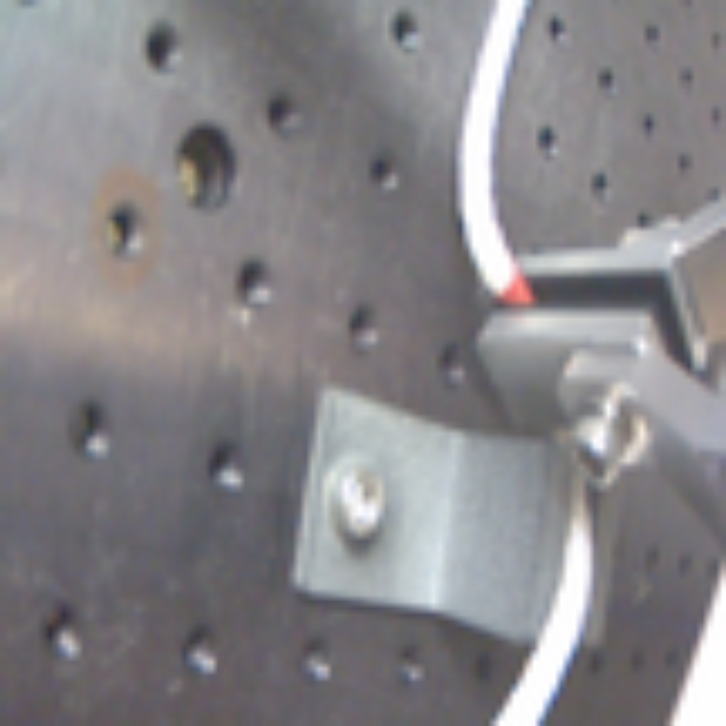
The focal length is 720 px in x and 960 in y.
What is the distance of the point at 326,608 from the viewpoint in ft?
0.433

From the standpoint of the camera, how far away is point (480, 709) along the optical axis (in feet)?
0.521

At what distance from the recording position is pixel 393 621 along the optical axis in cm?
14.2

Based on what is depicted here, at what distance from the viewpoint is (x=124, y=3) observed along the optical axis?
0.106 meters

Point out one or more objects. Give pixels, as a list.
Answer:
- cable (480, 144)

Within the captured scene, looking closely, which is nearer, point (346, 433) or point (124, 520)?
point (124, 520)

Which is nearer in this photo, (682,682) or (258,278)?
(258,278)

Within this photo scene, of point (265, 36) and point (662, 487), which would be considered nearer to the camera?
point (265, 36)

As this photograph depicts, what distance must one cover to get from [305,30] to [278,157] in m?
0.020

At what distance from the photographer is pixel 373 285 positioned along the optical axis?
13.8 cm

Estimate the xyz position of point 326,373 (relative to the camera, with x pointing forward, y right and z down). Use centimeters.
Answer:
(13.2, -0.7, 0.1)

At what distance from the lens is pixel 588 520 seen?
13.1 cm

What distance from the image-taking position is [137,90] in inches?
4.27

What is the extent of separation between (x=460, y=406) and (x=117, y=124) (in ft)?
0.273

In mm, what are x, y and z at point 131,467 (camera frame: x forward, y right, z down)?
(109, -37, 12)

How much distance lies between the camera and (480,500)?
0.462ft

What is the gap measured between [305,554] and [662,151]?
15.0 cm

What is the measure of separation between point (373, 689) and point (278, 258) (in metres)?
0.067
